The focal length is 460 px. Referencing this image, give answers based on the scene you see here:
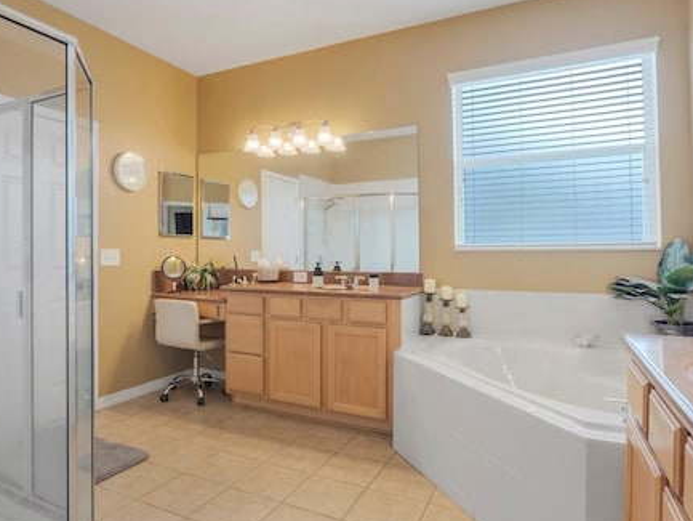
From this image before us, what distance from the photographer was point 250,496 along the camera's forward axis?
2100mm

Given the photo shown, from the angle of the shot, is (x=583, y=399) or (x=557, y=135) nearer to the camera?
(x=583, y=399)

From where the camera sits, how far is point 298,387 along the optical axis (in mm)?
3028

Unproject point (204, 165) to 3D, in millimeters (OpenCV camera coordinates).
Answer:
(-1314, -859, 4076)

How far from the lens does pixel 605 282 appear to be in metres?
2.89

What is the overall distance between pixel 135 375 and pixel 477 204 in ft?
9.46

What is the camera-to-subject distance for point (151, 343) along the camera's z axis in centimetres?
360

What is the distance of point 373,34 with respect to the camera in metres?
3.44

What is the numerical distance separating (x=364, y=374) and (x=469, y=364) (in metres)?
0.64

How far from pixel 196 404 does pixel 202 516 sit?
59.4 inches

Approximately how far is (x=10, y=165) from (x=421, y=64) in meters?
2.65

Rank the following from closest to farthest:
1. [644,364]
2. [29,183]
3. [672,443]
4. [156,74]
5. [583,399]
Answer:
[672,443]
[644,364]
[29,183]
[583,399]
[156,74]

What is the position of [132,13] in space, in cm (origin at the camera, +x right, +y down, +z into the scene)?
(-147, -168, 302)

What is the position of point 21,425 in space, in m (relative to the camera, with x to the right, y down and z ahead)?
(-1.50, 0.76, 1.96)

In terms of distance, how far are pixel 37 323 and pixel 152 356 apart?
1772 millimetres

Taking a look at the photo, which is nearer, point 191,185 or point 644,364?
point 644,364

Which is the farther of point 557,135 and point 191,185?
point 191,185

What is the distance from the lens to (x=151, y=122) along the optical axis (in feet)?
11.9

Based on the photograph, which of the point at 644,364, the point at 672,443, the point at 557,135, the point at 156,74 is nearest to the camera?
the point at 672,443

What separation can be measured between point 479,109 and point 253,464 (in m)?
2.68

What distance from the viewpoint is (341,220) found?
348 centimetres

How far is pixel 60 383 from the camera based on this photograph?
1.69 metres

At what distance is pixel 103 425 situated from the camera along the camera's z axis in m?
2.87
